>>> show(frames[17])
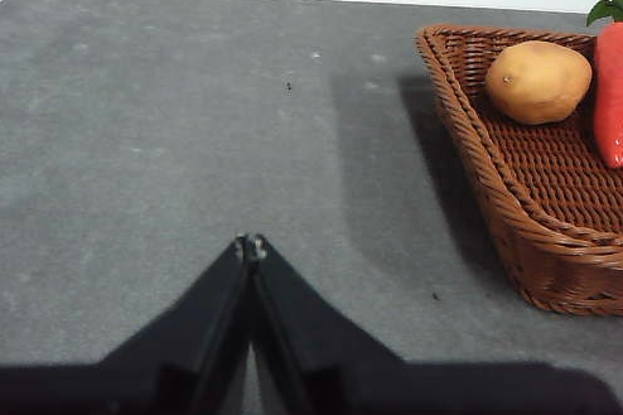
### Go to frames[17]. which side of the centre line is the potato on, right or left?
Right

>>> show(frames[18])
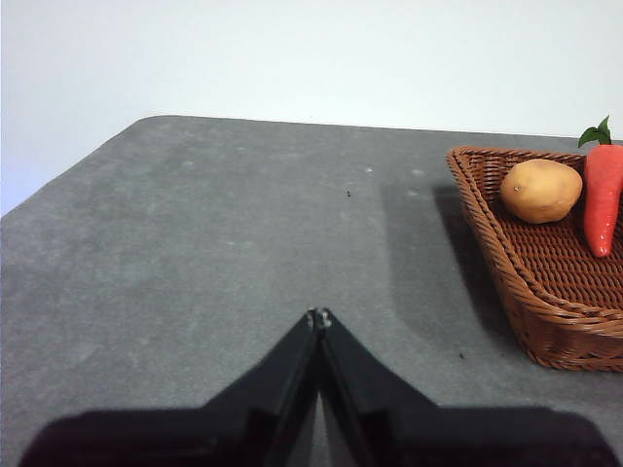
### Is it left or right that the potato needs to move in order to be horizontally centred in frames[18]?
Left

